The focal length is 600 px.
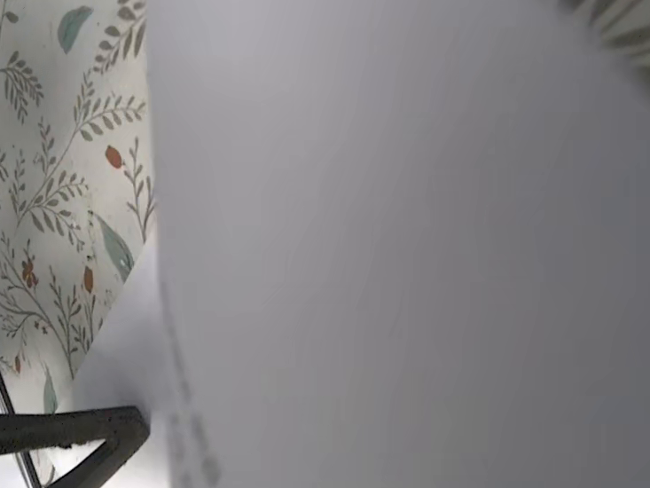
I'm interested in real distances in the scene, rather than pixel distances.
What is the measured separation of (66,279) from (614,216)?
0.192m

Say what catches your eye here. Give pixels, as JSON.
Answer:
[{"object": "sheet", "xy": [458, 295]}]

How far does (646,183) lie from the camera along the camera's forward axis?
0.119 metres

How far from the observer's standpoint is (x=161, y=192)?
18.7 cm

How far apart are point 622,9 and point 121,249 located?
157mm

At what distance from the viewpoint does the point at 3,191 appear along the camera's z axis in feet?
0.823

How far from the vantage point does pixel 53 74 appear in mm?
215

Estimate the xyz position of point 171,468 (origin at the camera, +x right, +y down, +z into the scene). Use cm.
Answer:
(-5.6, 7.7, 20.9)

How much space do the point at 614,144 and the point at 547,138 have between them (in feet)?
0.034

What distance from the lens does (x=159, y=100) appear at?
0.184 meters

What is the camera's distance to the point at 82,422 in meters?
0.197

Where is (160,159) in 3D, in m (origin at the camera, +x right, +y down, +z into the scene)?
(-0.053, -0.025, 0.185)

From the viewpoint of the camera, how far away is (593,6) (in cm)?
12.3

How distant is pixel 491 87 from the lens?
0.424 feet

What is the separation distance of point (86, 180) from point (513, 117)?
151 millimetres
